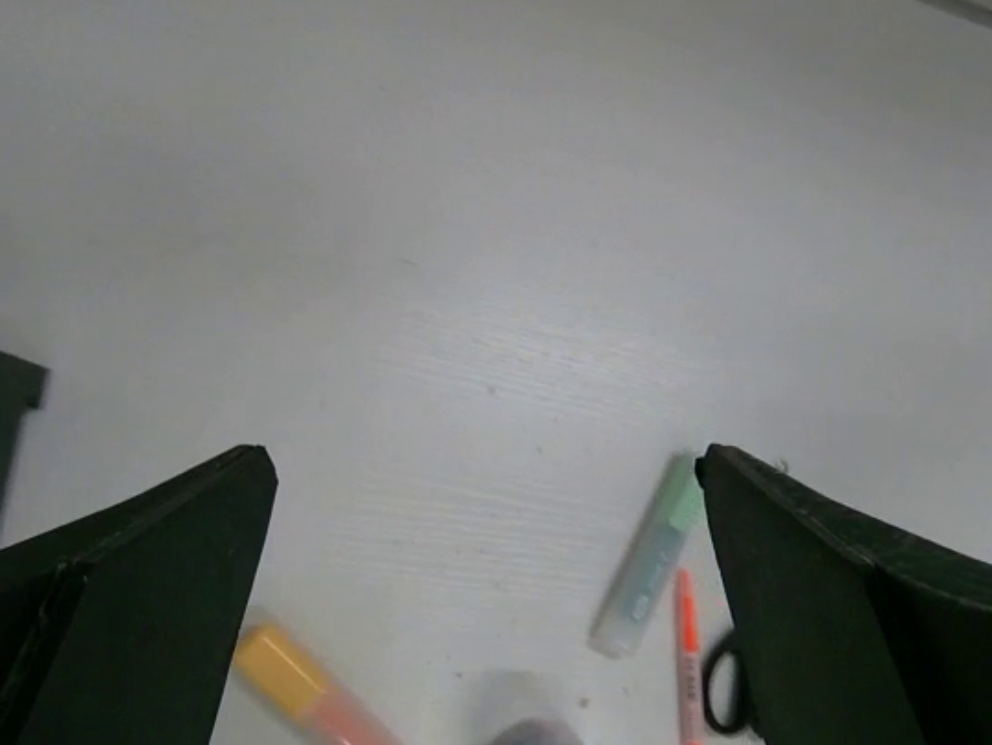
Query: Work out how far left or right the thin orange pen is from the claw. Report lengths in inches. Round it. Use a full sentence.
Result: To line the gripper up with the thin orange pen, it needs to move 4 inches to the right.
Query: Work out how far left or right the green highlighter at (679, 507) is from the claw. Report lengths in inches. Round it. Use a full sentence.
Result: To line the gripper up with the green highlighter, it needs to move 4 inches to the right.
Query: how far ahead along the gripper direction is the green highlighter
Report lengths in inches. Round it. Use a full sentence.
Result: The along-axis distance from the fingertips to the green highlighter works out to 4 inches.
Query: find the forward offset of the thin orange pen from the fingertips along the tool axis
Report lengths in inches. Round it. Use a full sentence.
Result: In the gripper's forward direction, the gap from the tips to the thin orange pen measures 3 inches.
